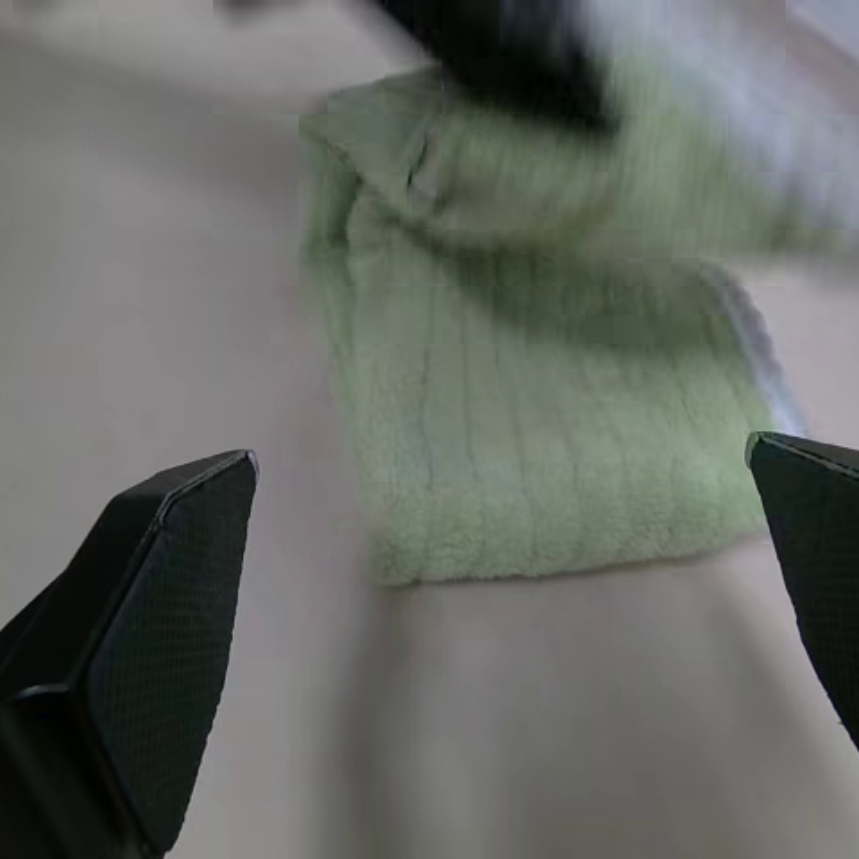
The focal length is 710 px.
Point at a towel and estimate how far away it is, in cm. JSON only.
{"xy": [555, 383], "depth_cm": 19.8}
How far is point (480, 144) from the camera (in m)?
0.150
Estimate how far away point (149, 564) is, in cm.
6.7
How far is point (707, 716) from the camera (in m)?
0.152
